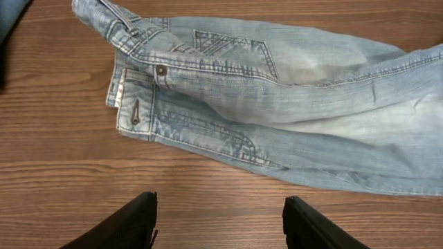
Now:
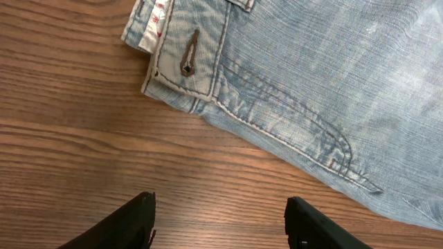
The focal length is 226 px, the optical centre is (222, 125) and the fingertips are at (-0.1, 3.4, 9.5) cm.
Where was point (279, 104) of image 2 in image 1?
[195, 126]
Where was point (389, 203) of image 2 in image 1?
[304, 174]
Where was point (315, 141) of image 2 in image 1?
[226, 144]
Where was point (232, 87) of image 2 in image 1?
[164, 123]
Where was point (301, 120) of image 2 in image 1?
[212, 133]
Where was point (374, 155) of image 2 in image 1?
[268, 144]
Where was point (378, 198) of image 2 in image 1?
[290, 172]
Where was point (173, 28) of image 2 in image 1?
[124, 103]
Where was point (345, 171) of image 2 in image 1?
[253, 159]
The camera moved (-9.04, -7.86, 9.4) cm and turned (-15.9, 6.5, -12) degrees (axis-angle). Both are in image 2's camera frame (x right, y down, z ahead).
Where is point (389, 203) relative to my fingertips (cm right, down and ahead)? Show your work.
In image 1: (304, 174)
Lens distortion: small
Without the rotation = (304, 174) rotated by (15.9, -6.5, 12) degrees = (269, 123)
Parallax in x = 269 - 389 = -120 px
Pixels from centre = 269 - 222 = 47 px
Depth = (focal length * move right - pixels from centre * move ahead) / parallax = (226 * (-9.04) - 47 * 9.4) / (-120) = (-2043.04 - 441.8) / (-120) = -2484.84 / (-120) = 20.7 cm
Right of the camera ≈ 15.5 cm
Down from the camera ≈ 7.3 cm
Offset = (right, down, depth) - fingertips = (15.5, 7.3, 20.7) - (-0.1, 3.4, 9.5) = (15.6, 3.9, 11.2) cm
Between the fingers? no
